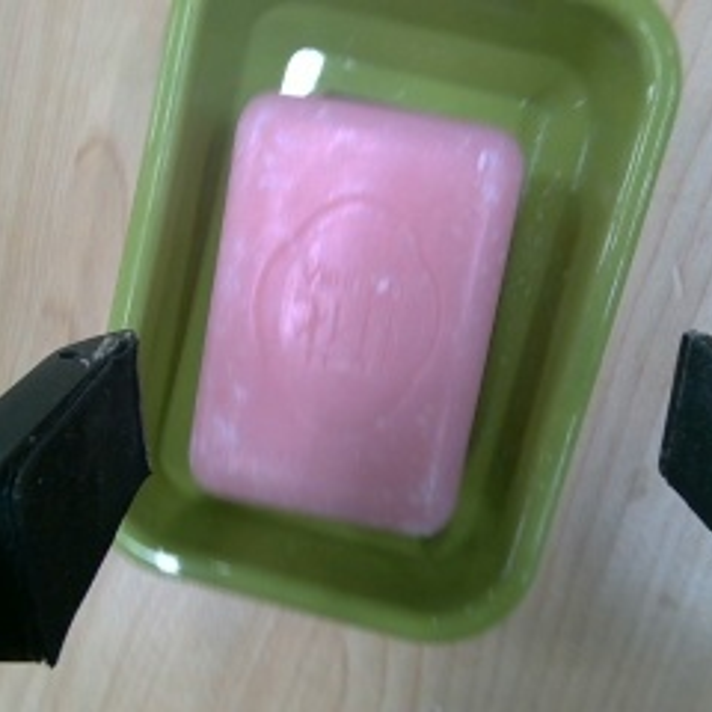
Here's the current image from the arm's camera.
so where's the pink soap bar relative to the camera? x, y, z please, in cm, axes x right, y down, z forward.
0.6, -2.5, 10.9
